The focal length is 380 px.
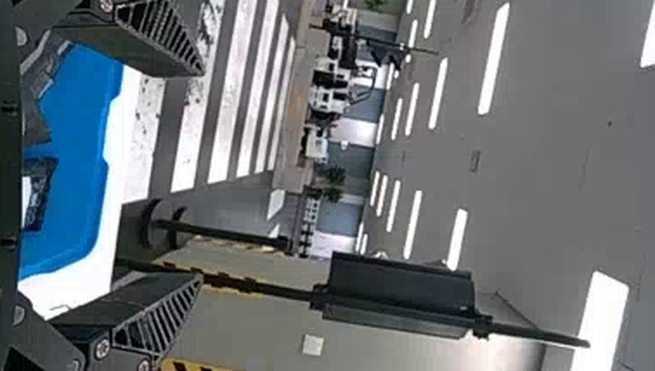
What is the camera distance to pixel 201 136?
298.7 centimetres

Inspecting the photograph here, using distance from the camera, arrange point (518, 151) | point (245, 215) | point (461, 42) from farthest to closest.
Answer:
point (461, 42), point (245, 215), point (518, 151)

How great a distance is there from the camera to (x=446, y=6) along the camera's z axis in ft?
23.653

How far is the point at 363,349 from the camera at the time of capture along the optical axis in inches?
98.45

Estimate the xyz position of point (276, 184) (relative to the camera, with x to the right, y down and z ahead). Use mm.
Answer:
(-970, -20, 7200)

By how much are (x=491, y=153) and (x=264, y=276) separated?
8.862 feet

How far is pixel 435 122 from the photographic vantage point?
6.443 m

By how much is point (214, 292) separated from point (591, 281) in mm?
2314

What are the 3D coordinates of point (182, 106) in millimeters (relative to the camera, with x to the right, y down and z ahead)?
(-980, -537, 2548)

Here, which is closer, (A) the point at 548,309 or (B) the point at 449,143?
(A) the point at 548,309

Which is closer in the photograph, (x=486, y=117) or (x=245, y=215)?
(x=486, y=117)

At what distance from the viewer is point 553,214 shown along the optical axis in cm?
262.7

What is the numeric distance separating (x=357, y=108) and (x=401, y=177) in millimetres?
4580

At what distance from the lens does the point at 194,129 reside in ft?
9.266

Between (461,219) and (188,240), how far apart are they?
9.824ft

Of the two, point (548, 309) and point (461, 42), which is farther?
point (461, 42)

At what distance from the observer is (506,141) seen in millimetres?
3600

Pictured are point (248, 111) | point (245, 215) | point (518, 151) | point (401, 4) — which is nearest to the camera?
point (518, 151)

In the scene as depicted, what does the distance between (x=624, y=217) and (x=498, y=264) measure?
1478mm

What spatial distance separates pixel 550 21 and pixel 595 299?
2.420m

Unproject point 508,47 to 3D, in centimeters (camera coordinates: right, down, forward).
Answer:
(198.6, -151.3, 400.1)

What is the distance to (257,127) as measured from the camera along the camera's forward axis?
4.867m

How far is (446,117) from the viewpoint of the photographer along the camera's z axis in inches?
233.96
